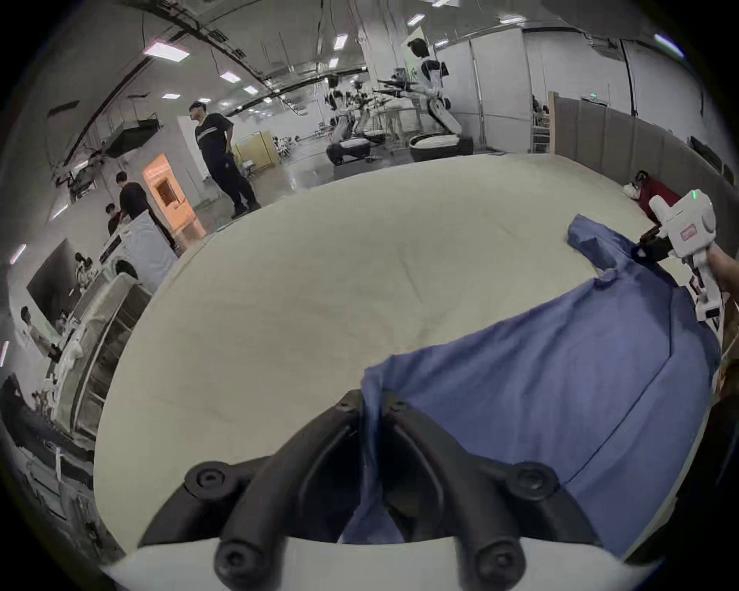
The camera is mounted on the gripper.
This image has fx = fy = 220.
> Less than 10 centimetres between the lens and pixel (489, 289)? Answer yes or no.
No.
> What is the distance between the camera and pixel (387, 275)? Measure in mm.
326 millimetres.
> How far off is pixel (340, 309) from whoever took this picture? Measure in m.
0.299 metres.
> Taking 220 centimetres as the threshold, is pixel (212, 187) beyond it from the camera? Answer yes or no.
Yes.
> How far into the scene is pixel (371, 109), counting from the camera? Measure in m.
3.301 metres.
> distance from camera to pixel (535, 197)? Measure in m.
0.419 metres.
